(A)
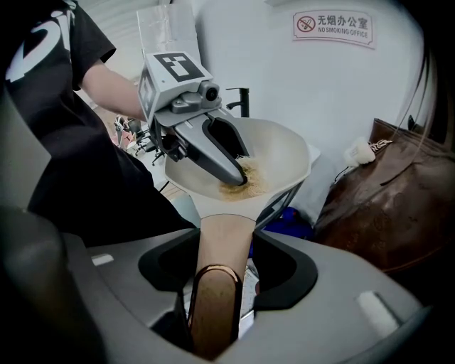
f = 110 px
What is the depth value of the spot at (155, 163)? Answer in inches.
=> 97.9 inches
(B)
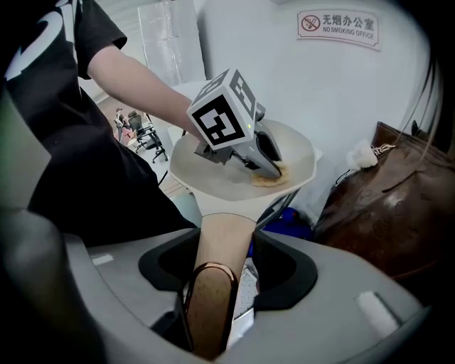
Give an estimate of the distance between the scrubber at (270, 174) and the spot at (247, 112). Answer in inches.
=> 5.0 inches
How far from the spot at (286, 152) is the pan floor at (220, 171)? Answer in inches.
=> 7.2 inches
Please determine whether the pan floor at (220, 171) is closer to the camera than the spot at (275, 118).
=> yes
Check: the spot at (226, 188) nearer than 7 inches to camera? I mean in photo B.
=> no
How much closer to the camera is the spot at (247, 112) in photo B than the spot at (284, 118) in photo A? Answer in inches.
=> 11.0 inches
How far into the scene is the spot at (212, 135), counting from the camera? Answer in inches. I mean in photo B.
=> 5.2 inches
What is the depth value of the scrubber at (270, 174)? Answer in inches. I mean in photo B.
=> 7.7 inches
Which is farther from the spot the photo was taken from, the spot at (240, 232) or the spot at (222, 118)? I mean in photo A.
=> the spot at (222, 118)
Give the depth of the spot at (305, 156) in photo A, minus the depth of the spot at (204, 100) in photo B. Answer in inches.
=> 2.1 inches
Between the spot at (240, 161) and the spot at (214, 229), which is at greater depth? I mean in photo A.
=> the spot at (240, 161)
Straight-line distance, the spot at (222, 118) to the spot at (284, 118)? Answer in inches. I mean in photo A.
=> 15.0 inches
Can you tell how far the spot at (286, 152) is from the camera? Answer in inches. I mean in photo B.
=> 10.1 inches
